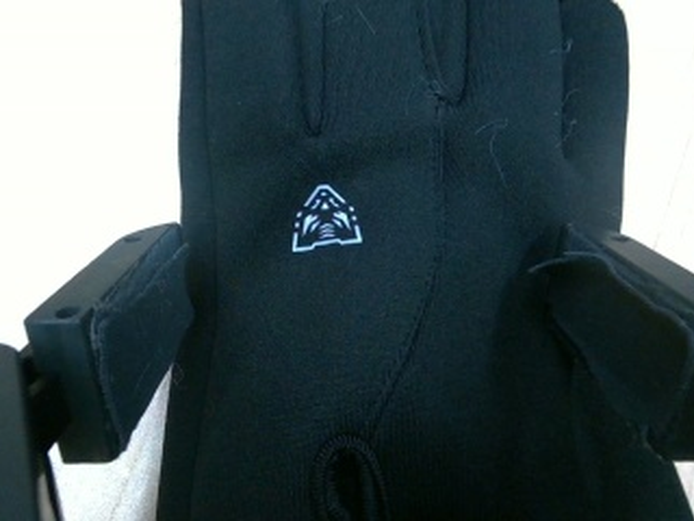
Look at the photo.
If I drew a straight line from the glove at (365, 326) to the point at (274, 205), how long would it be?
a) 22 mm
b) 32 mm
b
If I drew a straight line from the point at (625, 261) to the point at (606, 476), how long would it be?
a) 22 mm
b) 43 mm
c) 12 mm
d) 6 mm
b
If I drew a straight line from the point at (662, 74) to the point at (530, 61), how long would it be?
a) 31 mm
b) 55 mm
b
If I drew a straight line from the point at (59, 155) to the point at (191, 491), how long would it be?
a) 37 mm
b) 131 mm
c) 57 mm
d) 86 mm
d
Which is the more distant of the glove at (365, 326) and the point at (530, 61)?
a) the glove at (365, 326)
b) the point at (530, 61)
b
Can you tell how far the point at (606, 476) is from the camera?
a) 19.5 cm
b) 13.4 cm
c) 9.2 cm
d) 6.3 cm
c
